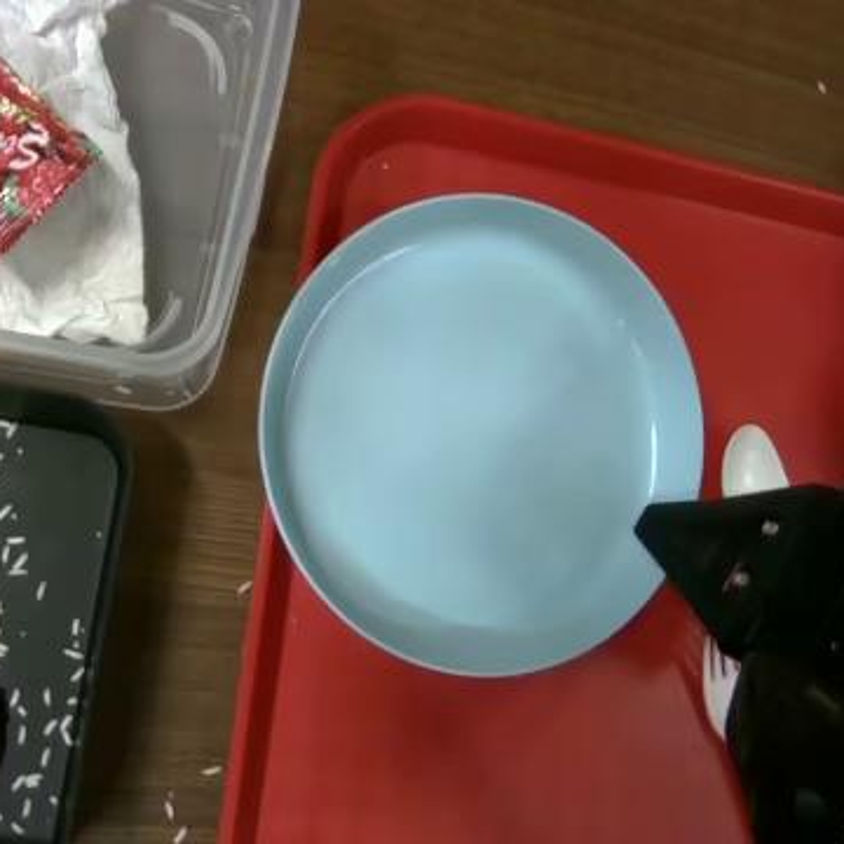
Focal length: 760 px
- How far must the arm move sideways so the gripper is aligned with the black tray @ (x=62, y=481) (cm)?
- About 11 cm to the left.
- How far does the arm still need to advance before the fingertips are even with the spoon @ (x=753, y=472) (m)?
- 0.21 m ahead.
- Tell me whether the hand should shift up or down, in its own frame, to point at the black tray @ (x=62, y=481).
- The gripper should go down.
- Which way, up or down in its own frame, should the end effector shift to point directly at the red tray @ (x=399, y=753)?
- You'd move down.
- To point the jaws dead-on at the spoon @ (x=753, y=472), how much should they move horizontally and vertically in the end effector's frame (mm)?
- It's 167 mm to the right and 90 mm down in the gripper's frame.
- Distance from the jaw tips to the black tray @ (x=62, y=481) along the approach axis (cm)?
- Still 18 cm.
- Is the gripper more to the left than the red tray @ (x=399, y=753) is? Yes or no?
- Yes.
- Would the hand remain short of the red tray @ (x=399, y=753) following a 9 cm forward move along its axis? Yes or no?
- Yes.
